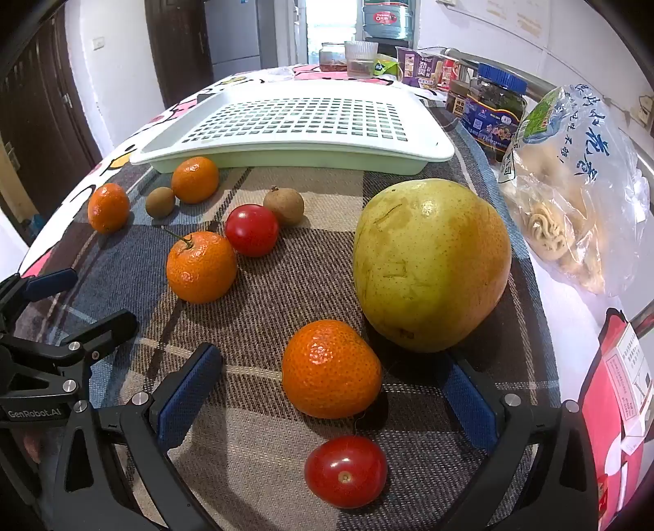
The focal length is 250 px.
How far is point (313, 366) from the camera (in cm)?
7.7
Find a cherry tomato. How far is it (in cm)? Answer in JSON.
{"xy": [346, 471], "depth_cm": 5.9}
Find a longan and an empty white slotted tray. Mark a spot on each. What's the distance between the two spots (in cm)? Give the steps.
Longan: pixel (283, 206), depth ≈ 14.2 cm
Empty white slotted tray: pixel (294, 119), depth ≈ 25.4 cm
Difference across the image ≈ 14.2 cm
Depth difference = 25.4 − 14.2 = 11.2 cm
Distance = √(difference across the image² + depth difference²) = √(14.2² + 11.2²) = 18.1 cm
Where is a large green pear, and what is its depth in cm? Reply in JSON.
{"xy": [429, 262], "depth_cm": 7.4}
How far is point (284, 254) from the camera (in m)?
0.144
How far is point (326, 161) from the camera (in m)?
0.190
